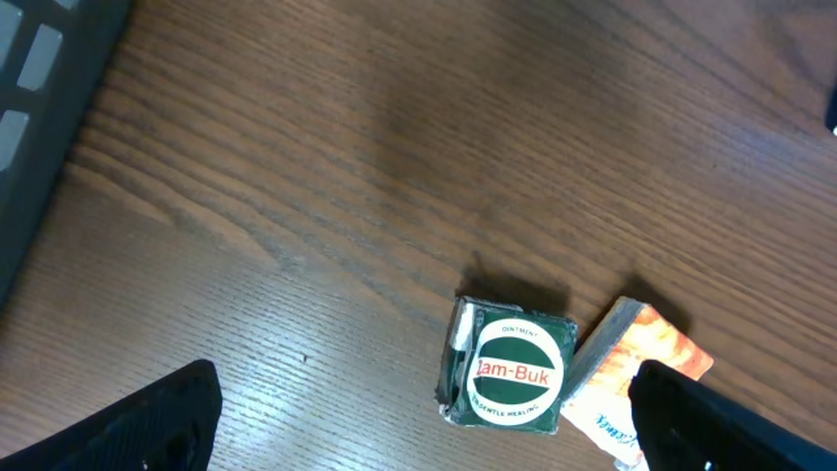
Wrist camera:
In camera coordinates, the green Zam-Buk box at (506,359) has a depth of 0.214 m.
Relative to the jaws, the side-to-side position of the green Zam-Buk box at (506,359) is 0.044 m right.
